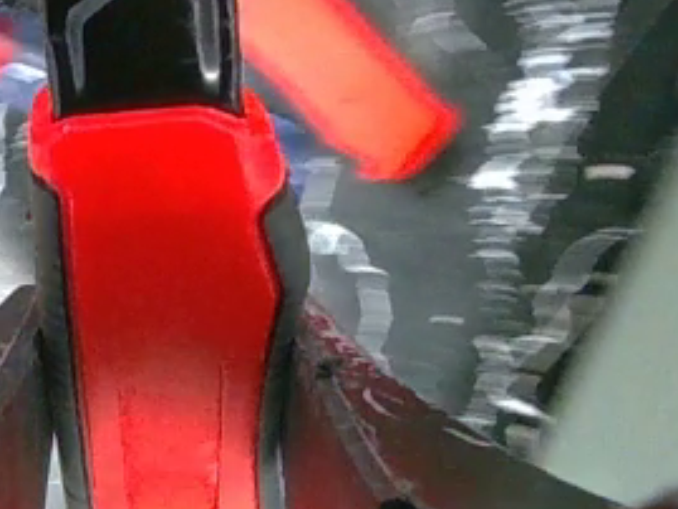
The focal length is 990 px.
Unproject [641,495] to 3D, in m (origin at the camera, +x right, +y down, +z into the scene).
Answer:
(0.077, 0.062, 0.274)

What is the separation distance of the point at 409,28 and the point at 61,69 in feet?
0.555

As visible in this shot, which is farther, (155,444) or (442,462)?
(155,444)

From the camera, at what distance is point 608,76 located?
28.6cm

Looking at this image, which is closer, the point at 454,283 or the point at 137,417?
the point at 137,417

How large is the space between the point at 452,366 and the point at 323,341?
188 mm

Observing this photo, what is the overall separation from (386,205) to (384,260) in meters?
0.016

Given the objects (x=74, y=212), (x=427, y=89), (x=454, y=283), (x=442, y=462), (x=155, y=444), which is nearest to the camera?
(x=442, y=462)

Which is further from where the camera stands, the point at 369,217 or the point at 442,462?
the point at 369,217

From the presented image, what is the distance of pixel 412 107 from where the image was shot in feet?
0.810

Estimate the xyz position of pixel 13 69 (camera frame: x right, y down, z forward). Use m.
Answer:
(-0.071, -0.041, 0.207)

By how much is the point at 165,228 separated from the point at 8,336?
2.4cm

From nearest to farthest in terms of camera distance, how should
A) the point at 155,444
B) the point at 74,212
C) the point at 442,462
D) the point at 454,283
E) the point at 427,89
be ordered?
the point at 442,462 < the point at 74,212 < the point at 155,444 < the point at 427,89 < the point at 454,283

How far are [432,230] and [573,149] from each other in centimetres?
4.7

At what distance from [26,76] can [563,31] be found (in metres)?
0.146

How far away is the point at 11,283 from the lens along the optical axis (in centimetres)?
24.3

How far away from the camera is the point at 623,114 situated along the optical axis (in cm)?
29.2

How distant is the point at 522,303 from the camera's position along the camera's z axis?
303 millimetres

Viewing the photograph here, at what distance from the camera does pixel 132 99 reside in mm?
103

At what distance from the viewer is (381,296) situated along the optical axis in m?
0.285

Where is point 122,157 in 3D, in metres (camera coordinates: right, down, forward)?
(-0.023, -0.010, 0.103)

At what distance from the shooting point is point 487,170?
282 mm

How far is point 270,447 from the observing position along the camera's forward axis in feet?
0.444
